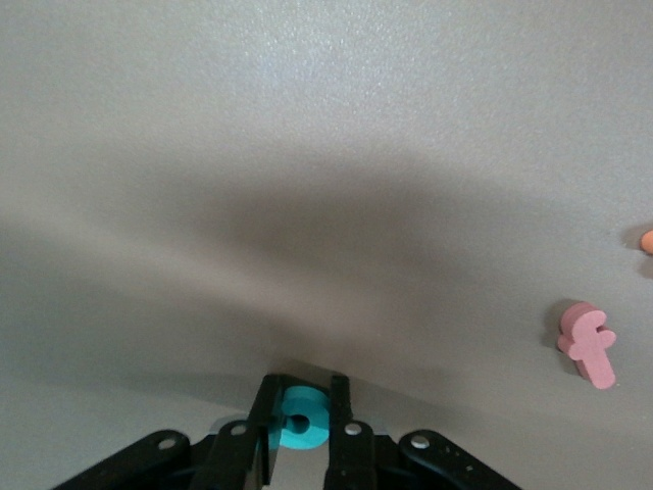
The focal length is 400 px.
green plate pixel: No green plate in view.
